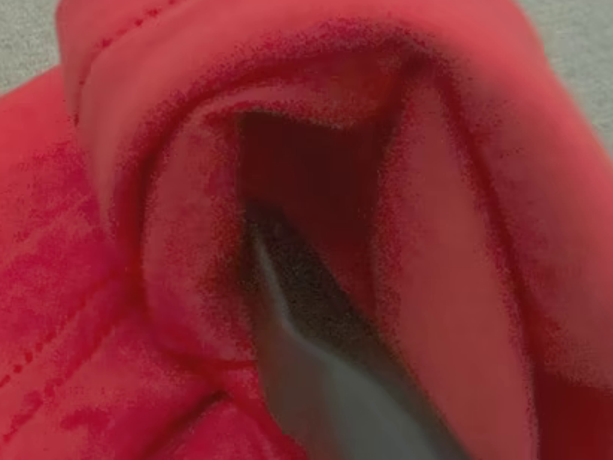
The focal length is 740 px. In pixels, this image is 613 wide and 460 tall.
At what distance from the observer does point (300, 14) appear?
0.082 m

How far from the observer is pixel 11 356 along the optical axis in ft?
0.322

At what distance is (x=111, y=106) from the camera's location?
92 millimetres

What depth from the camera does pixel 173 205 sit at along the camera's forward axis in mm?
93

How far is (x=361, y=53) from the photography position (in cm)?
8.6

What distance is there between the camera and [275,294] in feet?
0.301

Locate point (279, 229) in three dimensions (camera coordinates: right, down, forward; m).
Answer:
(-0.004, 0.000, 0.102)

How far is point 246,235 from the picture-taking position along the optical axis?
0.101 metres

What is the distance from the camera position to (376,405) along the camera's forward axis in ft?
0.258

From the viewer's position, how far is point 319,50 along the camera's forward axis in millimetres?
83
